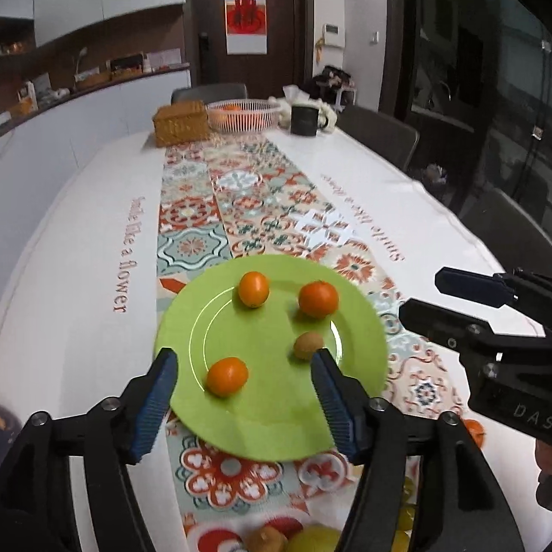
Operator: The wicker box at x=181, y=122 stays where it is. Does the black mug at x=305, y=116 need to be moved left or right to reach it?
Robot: left
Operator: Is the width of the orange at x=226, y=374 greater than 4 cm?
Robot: no
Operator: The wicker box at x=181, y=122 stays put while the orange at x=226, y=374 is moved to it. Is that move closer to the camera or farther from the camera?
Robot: farther
